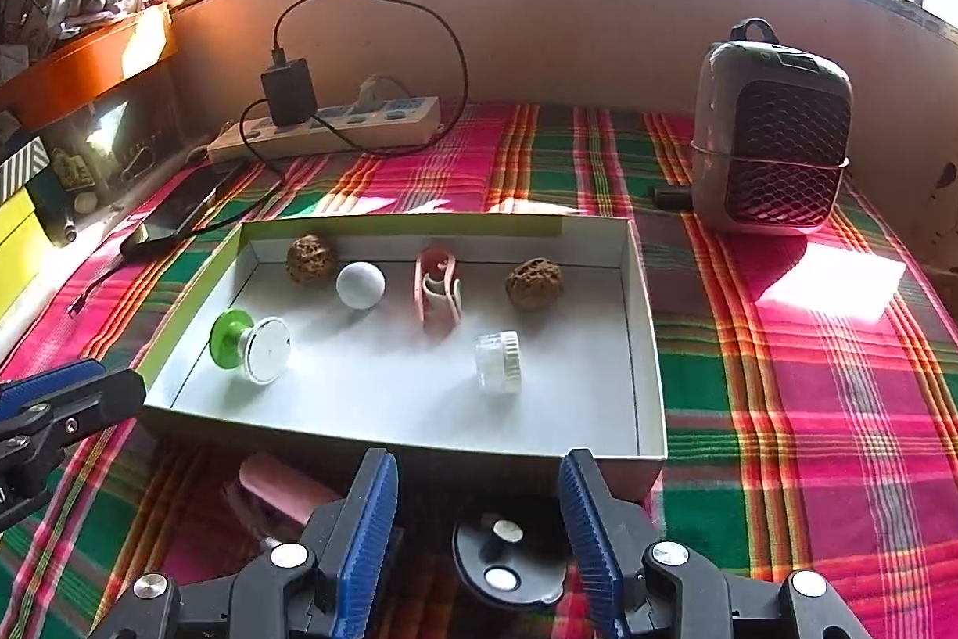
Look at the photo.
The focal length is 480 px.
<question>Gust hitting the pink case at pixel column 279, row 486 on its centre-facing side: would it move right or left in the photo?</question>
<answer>left</answer>
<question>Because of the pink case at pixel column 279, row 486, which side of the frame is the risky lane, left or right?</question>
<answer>left</answer>
